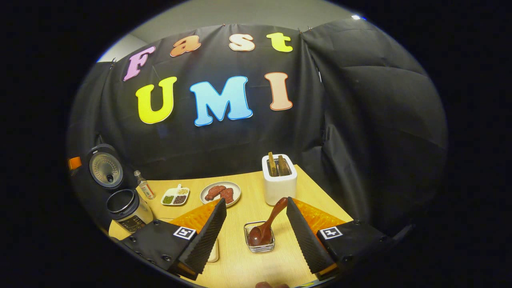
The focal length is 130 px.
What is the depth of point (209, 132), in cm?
73.5
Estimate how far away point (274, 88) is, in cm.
77.8
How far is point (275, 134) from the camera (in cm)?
85.8
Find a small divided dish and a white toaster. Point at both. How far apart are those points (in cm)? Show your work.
Small divided dish: at (175, 195), depth ≈ 53.0 cm
White toaster: at (280, 182), depth ≈ 42.7 cm
Offset in the image plane ≈ 53.2 cm
Depth offset = 53.0 − 42.7 = 10.3 cm
Straight-line distance = √(offset in the image plane² + depth offset²) = √(53.2² + 10.3²) = 54.2 cm
